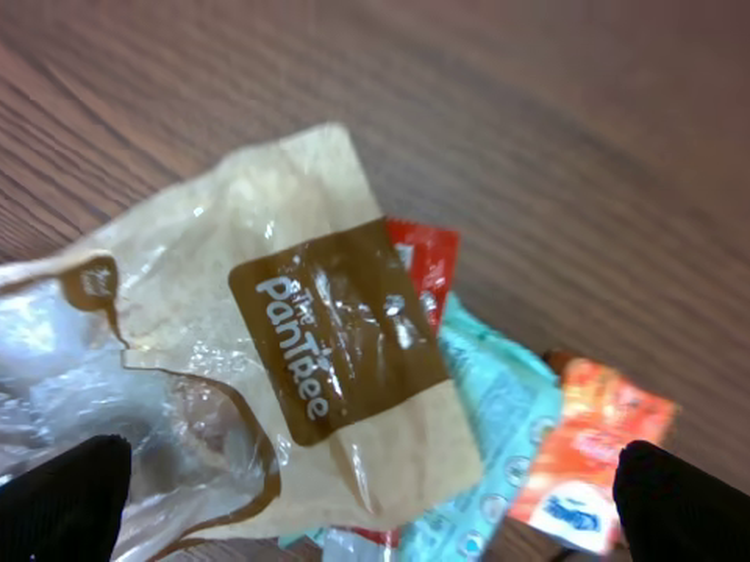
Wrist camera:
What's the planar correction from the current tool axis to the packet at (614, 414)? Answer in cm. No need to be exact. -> It's 10 cm to the right and 7 cm down in the gripper's frame.
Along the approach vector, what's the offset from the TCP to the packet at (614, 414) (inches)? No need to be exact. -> Roughly 4 in ahead of the tips.
